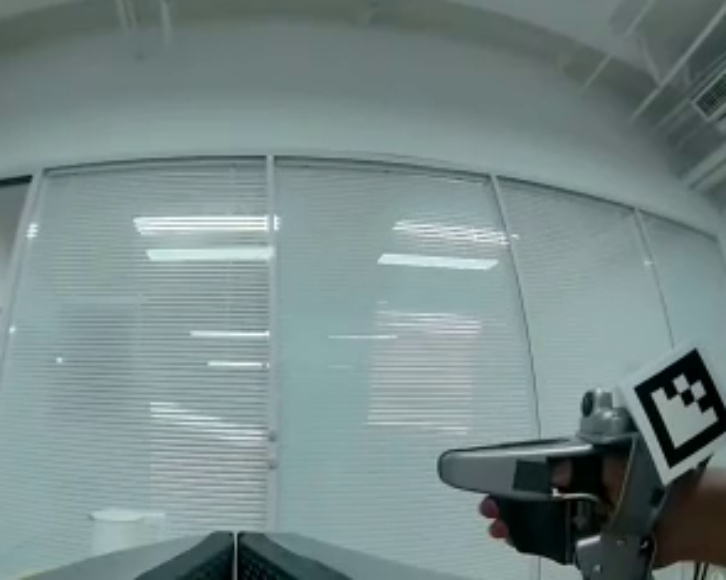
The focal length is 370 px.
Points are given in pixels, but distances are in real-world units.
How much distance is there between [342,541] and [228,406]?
0.658 m

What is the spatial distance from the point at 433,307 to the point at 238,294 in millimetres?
814

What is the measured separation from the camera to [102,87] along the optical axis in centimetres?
160.6

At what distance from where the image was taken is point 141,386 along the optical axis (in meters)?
1.170

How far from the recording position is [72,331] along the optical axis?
115.4 centimetres

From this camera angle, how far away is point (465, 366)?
1581mm

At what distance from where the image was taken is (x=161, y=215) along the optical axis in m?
1.455

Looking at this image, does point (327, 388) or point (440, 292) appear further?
point (440, 292)

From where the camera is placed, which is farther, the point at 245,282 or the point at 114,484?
the point at 245,282

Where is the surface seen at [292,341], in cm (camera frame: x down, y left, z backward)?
(19.7, 26.2, -140.3)

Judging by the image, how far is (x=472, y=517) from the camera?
1.358 meters

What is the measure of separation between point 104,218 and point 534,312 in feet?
6.551

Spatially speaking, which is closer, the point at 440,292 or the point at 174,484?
the point at 174,484

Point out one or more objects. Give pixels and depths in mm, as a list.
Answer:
- kettle [127, 534]: 654 mm

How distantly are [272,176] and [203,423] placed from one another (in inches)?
44.00

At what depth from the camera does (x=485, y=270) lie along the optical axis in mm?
1796

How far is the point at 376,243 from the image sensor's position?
66.11 inches

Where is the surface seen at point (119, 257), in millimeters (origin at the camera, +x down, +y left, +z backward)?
(-166, 987, -1328)
